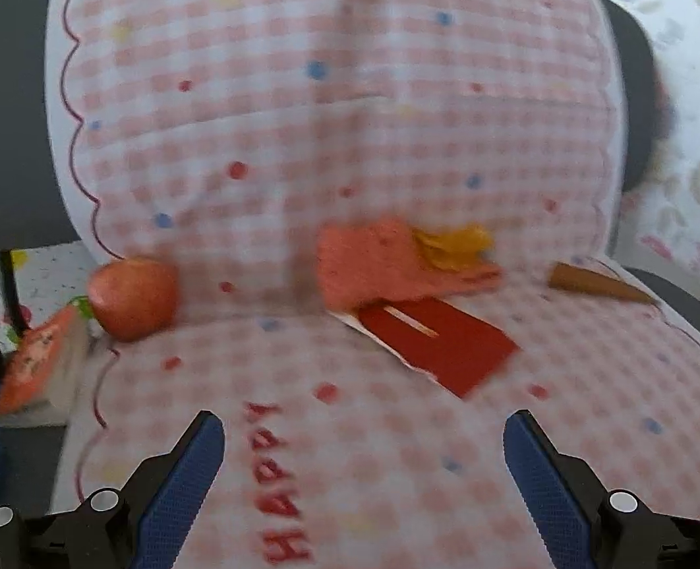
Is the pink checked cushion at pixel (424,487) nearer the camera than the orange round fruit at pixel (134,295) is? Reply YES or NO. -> YES
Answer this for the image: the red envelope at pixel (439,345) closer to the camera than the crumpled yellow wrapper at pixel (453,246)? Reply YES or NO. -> YES
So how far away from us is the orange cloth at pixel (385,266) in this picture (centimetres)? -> 34.6
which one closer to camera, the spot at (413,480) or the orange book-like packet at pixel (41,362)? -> spot at (413,480)
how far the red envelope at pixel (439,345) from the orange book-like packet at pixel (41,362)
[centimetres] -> 30.7
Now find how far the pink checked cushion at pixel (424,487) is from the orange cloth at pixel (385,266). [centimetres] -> 19.5
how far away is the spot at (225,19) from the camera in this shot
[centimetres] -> 25.2
